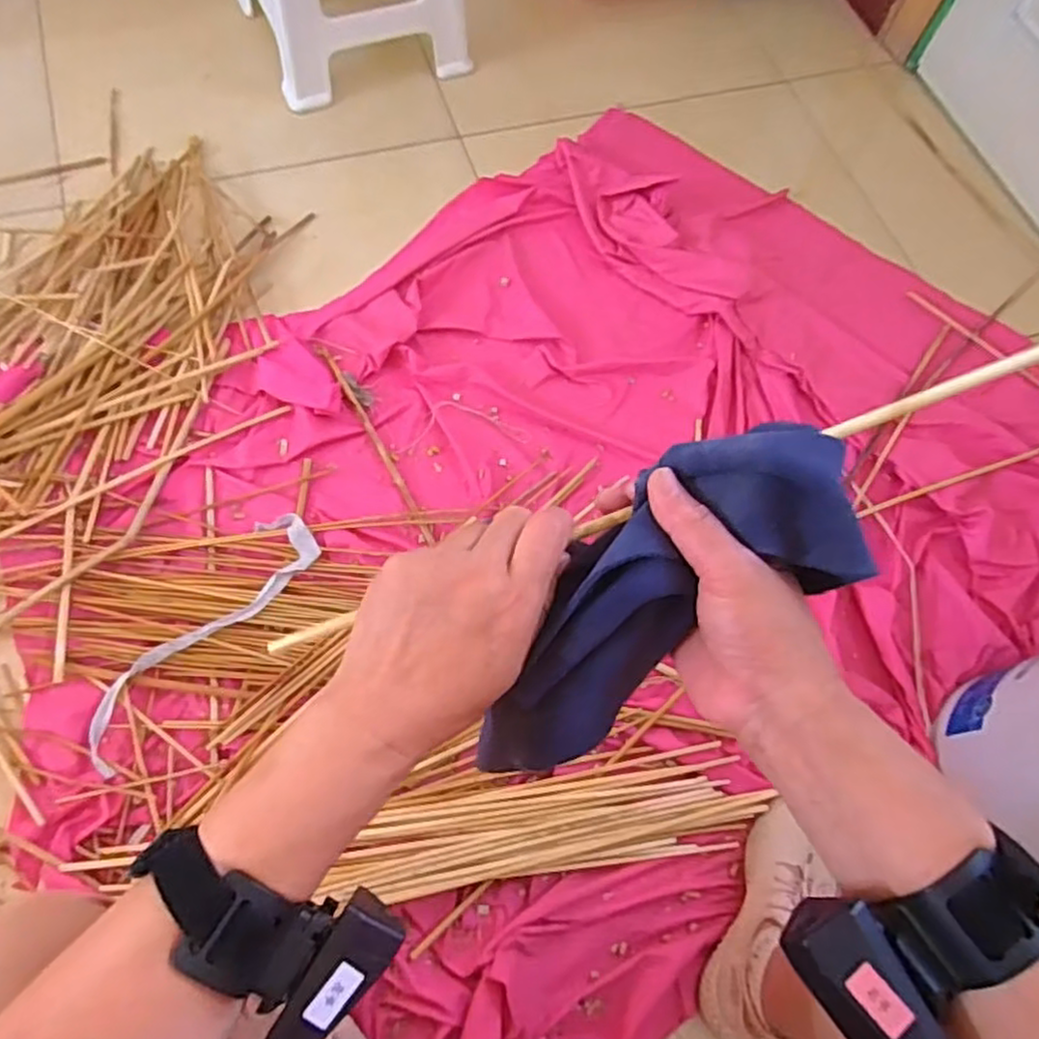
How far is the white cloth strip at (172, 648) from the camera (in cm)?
75.3
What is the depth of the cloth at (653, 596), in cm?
33.1
